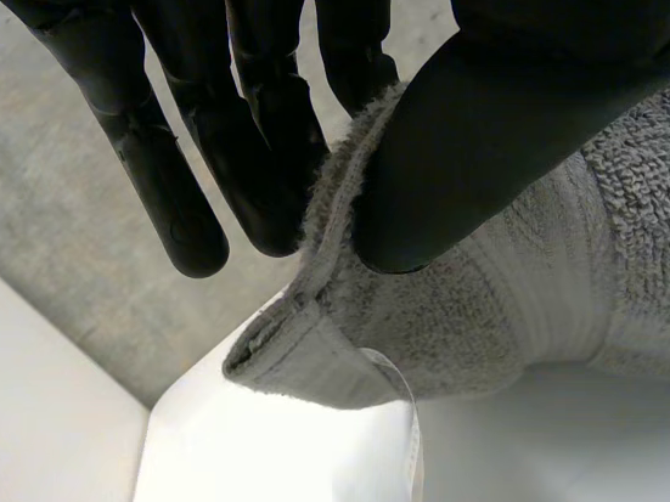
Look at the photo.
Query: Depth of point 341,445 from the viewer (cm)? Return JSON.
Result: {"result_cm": 33.3}
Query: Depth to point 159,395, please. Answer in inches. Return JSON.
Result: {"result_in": 27.5}
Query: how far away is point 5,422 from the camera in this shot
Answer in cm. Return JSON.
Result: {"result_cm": 44.0}
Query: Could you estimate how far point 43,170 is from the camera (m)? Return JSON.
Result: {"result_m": 0.613}
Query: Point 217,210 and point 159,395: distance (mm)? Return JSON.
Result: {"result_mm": 287}
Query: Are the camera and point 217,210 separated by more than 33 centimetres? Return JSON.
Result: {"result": true}
